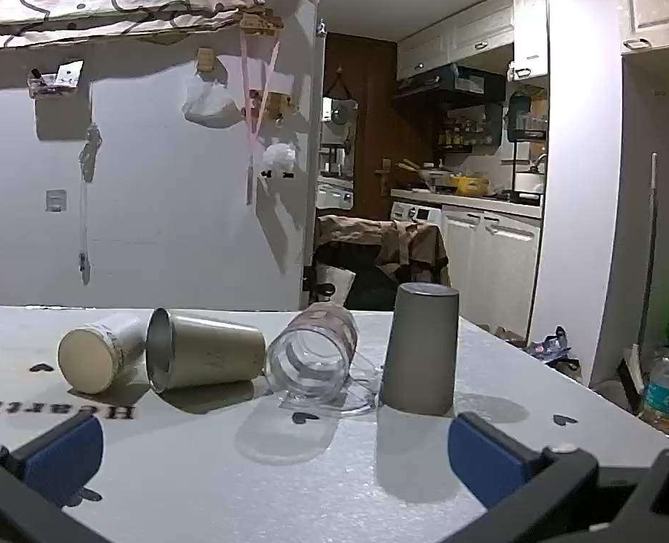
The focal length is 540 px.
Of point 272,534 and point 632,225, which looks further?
point 632,225

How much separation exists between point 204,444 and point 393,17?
3.050 m

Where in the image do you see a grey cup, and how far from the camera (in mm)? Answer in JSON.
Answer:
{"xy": [420, 351], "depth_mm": 483}

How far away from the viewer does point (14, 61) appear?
3.625 ft

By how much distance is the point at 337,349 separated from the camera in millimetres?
479

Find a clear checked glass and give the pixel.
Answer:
(316, 354)

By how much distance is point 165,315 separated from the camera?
493 millimetres

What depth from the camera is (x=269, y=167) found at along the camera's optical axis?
1.319m

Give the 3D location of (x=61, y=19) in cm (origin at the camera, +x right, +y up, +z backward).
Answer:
(-65.6, 63.3, -108.6)

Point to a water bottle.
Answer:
(668, 380)

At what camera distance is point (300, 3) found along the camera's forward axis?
1.288 m

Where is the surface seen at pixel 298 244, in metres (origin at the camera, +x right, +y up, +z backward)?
(-0.093, 0.072, -1.409)

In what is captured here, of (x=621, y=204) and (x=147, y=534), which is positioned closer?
(x=147, y=534)

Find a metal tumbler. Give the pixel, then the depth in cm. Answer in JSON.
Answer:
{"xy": [204, 351], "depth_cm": 46.9}

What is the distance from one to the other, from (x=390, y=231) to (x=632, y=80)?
102.1 centimetres

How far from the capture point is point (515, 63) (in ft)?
7.136

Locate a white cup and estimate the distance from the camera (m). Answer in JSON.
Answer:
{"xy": [100, 351], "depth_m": 0.439}

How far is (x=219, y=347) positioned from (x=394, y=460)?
0.633 feet

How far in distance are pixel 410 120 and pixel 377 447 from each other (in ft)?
11.242

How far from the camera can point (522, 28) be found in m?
2.075

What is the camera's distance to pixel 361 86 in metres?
3.468

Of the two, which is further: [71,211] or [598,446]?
[71,211]
